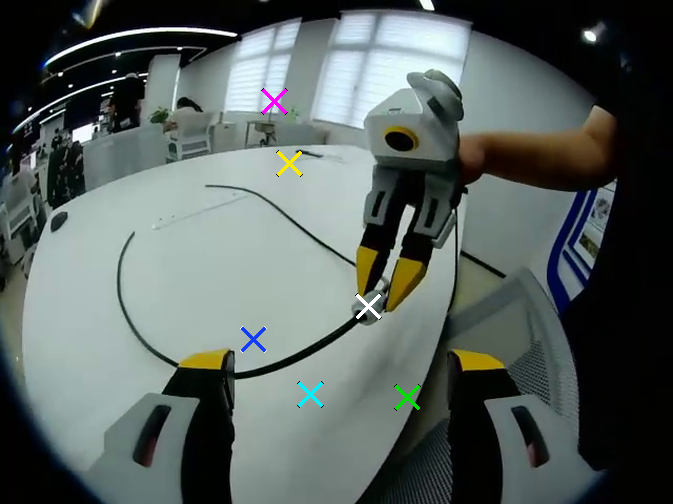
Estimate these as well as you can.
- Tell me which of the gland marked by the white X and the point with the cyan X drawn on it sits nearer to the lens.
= gland marked by the white X
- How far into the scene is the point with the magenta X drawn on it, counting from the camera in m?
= 2.875
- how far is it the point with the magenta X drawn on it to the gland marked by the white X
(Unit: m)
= 3.858
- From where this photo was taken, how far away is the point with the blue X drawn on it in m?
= 0.250
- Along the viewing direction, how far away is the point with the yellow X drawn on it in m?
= 0.971
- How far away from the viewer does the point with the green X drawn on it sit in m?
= 0.224
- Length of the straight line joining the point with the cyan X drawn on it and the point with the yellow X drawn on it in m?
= 0.983
